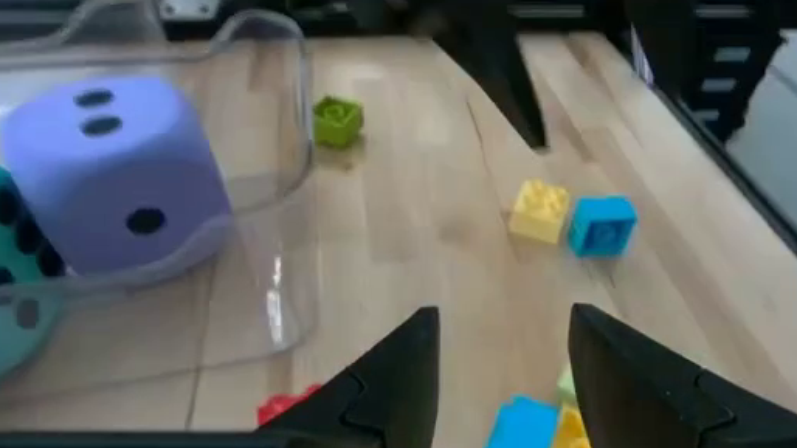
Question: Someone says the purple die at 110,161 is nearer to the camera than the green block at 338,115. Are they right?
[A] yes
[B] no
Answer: A

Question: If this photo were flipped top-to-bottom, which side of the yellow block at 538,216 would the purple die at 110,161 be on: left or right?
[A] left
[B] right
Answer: A

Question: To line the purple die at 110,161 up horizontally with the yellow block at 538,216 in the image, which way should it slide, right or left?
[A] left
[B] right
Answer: B

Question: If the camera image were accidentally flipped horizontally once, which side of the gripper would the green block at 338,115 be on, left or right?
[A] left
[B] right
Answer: B

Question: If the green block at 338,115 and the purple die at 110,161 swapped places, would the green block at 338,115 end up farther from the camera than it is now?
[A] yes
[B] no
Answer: B

